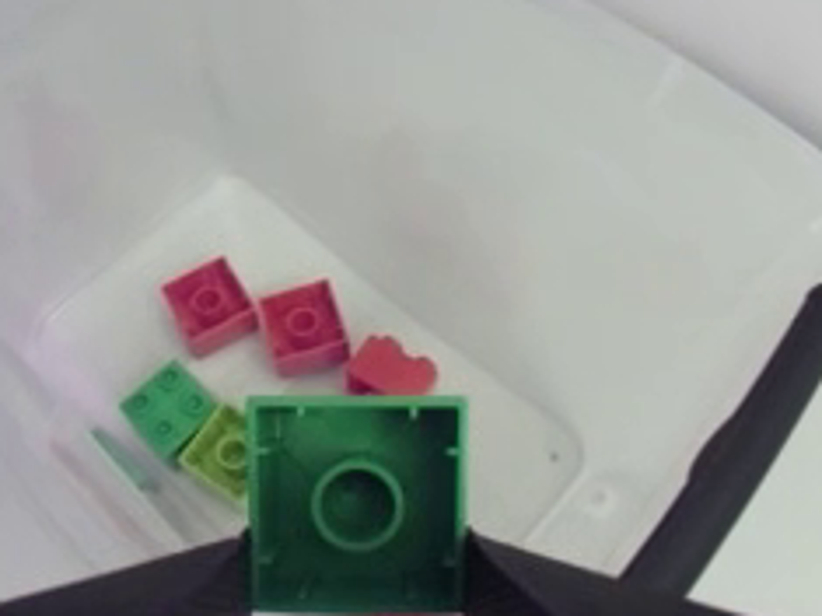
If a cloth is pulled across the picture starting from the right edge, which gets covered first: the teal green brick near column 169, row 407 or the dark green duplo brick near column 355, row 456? the dark green duplo brick
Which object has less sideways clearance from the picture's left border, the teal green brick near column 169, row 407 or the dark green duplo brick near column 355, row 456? the teal green brick
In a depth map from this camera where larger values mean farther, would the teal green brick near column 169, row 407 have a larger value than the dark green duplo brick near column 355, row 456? yes
